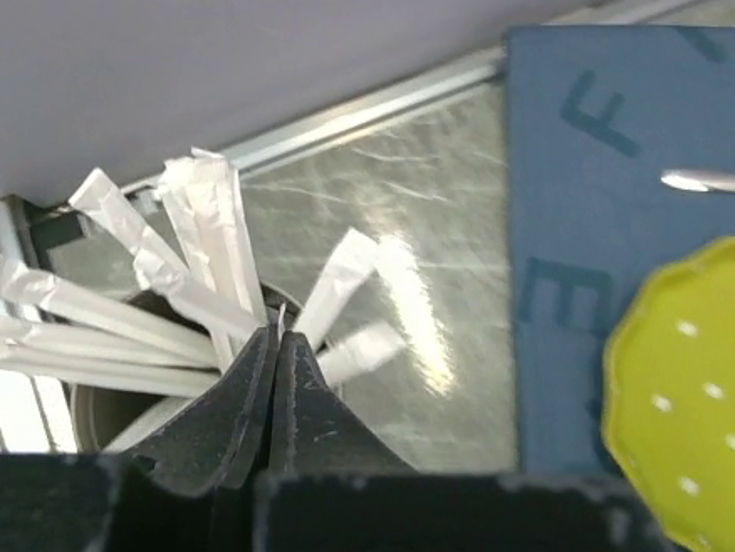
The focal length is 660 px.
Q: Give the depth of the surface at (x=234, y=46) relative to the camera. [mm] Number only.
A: 340
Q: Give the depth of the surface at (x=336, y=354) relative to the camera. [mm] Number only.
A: 235
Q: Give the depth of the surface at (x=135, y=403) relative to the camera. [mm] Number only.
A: 282
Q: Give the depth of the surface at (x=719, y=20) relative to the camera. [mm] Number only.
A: 461
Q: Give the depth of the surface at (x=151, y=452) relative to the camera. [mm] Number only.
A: 78
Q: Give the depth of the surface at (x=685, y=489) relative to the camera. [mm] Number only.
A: 398
